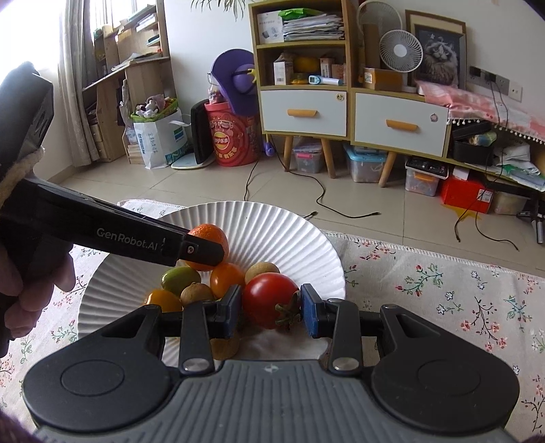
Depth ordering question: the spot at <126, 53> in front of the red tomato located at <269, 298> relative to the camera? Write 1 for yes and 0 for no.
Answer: 0
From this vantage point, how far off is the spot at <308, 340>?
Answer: 134 millimetres
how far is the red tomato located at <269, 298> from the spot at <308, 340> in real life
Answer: 34 millimetres
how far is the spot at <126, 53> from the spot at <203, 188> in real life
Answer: 1593 millimetres
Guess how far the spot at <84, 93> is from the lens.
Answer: 1406 millimetres
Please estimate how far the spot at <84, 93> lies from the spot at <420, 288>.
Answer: 2344 millimetres
